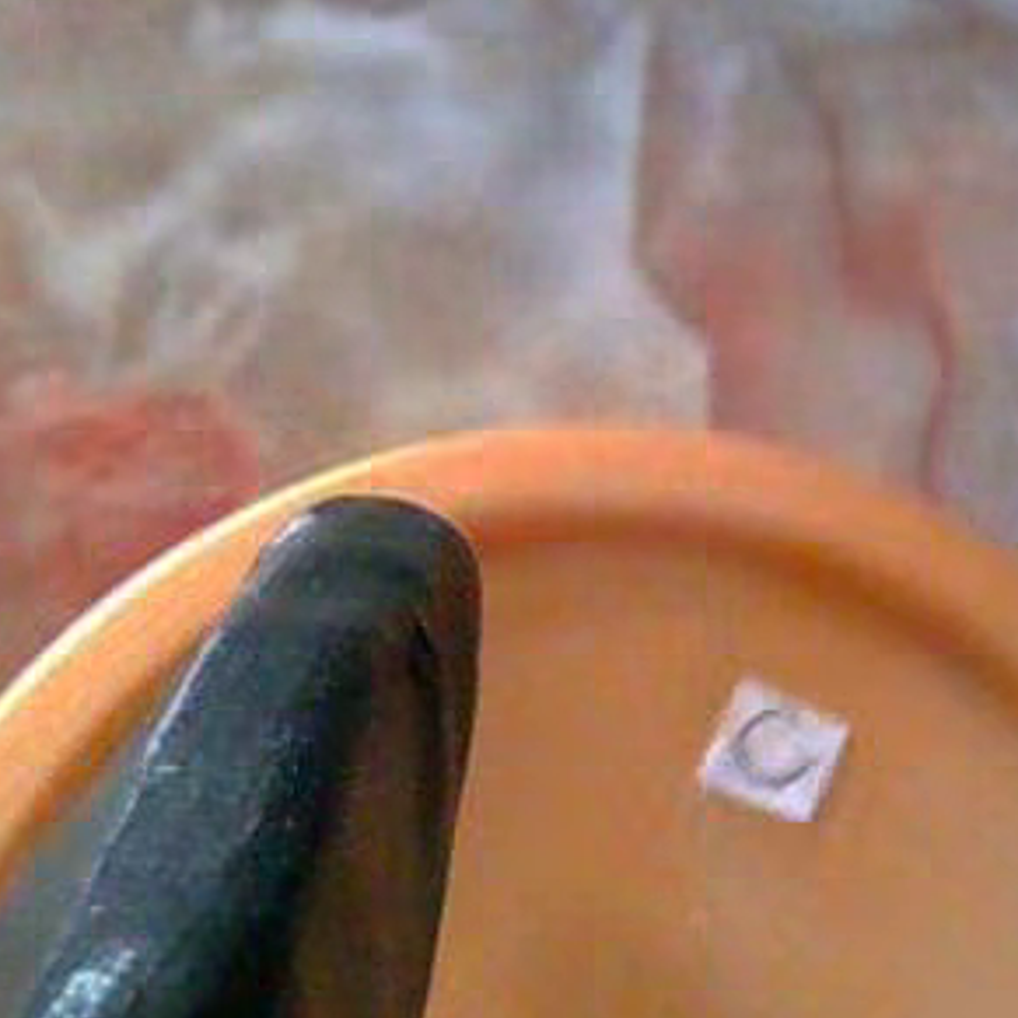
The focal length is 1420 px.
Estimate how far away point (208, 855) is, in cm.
6.1
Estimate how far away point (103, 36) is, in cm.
22.7
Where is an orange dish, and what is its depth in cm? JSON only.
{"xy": [813, 1012], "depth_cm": 13.1}
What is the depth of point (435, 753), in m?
0.087
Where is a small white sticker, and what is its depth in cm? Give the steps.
Location: (778, 750)
Edge pixels: (717, 729), (830, 776)
Apparent size = √((830 − 717)² + (776 − 729)²) = 122 px
Physical size ≈ 1.2 cm
Distance from the camera = focal length × physical size / apparent size = 1420 × 1.2 / 122 = 14.0 cm
